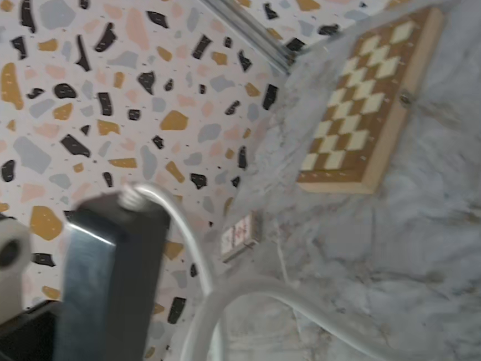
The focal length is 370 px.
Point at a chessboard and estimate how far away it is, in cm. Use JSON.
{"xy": [359, 129], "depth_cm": 48.2}
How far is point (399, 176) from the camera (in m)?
0.436
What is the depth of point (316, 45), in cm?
76.8
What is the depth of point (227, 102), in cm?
82.3
